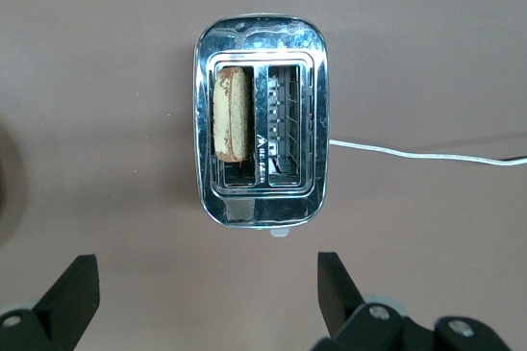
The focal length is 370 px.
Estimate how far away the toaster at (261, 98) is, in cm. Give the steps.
True span ≈ 24.9 cm
Edges: (261, 14), (261, 228)
Apparent span = 228 - 14 = 214 px
Distance = focal length * true span / apparent span = 370 * 24.9 / 214 = 43.1 cm
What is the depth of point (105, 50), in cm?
59.9
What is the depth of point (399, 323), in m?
0.10
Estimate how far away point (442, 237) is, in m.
0.63
